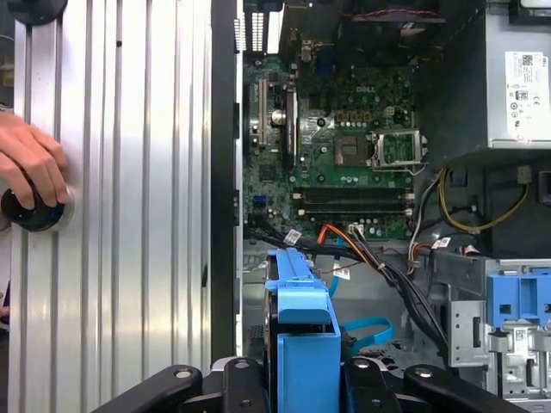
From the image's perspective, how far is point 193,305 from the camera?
462 mm

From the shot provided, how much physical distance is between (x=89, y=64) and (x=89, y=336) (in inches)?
14.55

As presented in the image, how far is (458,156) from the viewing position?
1.206 ft

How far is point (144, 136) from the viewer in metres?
0.47

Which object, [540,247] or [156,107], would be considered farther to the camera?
[156,107]

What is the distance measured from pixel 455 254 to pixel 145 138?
408 millimetres

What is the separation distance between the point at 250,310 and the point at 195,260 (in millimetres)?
101

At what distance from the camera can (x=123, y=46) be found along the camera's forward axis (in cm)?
46.6

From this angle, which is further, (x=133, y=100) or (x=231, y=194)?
(x=133, y=100)

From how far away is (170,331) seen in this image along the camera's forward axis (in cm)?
46.0

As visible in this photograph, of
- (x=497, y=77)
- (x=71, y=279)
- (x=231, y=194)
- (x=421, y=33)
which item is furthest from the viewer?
(x=71, y=279)

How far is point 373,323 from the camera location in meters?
0.34

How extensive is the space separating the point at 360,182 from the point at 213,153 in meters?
0.23

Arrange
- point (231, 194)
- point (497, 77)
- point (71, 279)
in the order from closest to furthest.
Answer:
point (231, 194), point (497, 77), point (71, 279)

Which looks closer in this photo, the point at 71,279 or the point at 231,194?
the point at 231,194

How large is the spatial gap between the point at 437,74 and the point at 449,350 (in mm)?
310

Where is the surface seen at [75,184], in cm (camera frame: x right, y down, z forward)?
(-26.7, -3.5, 45.7)

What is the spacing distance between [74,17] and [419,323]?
1.913 feet

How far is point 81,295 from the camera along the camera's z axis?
453 millimetres

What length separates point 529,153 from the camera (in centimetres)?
34.2

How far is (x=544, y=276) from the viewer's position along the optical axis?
1.007 feet

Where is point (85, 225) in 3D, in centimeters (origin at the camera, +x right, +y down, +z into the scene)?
(-25.2, 2.1, 45.6)

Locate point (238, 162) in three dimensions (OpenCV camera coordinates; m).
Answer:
(-0.030, -0.042, 0.298)
